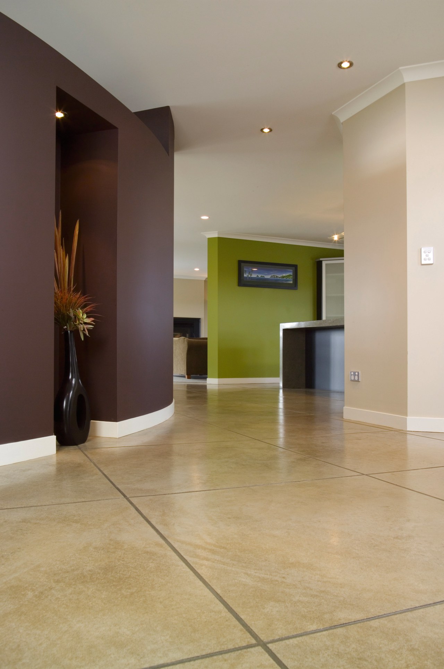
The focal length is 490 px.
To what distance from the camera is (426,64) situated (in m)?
3.14

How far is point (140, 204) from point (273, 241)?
5457mm

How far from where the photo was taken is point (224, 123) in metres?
4.12

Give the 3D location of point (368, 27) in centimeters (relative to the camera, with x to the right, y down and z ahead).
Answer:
(84, -176, 281)

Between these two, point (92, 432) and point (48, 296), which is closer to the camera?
point (48, 296)

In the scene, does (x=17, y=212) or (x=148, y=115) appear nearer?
(x=17, y=212)

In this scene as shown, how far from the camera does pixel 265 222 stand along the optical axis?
7.39m

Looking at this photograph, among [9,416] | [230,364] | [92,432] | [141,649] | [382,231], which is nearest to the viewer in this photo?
[141,649]

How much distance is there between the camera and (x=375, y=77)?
3344 millimetres

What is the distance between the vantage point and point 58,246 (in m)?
2.62

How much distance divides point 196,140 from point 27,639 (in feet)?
14.2

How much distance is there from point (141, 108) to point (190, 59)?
0.80 metres

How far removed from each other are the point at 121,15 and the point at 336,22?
121cm

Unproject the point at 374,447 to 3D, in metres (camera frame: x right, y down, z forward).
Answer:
(0.78, 0.58, 2.50)

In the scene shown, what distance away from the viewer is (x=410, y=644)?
78 centimetres

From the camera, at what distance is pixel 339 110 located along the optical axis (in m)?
3.85

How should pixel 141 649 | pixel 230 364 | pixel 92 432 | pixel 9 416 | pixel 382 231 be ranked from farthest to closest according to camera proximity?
pixel 230 364 > pixel 382 231 > pixel 92 432 > pixel 9 416 > pixel 141 649

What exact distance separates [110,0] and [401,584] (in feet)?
9.57

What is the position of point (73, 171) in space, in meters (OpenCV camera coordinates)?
(-0.89, -0.98, 2.94)

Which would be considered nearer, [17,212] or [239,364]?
[17,212]

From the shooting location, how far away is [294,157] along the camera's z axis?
4.88 meters

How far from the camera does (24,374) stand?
220 centimetres

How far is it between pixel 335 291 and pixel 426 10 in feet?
20.3
